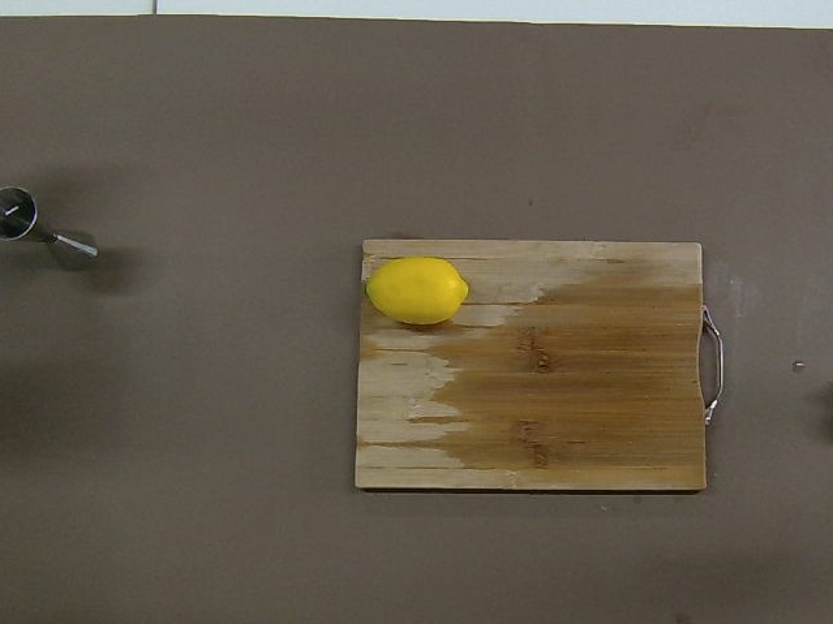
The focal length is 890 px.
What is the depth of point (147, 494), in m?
0.854
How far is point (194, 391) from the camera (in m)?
0.874
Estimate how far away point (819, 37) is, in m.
0.932
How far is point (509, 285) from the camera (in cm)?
87.0
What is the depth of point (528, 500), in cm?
86.2
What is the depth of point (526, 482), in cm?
85.0
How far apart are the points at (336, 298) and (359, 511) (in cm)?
21.1
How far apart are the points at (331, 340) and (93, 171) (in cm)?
29.8
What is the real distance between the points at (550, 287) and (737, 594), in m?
0.347
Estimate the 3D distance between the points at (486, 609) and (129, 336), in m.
0.440
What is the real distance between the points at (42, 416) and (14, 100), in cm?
33.5
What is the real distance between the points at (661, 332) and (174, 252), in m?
0.490
